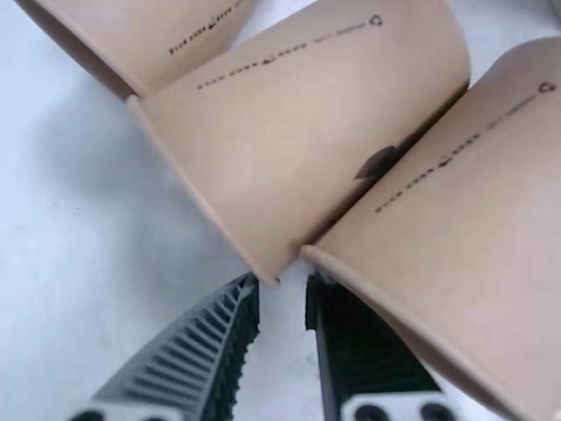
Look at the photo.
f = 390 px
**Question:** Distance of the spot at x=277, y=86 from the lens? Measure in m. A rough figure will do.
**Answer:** ~0.11 meters

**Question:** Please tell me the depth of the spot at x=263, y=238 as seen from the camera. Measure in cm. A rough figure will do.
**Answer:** ~11 centimeters

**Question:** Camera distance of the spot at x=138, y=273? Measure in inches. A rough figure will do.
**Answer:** ~7 inches

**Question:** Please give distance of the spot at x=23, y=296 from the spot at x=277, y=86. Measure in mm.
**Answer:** ~155 millimeters

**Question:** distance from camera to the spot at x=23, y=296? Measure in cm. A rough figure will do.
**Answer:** ~18 centimeters

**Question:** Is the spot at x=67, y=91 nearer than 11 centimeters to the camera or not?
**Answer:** no

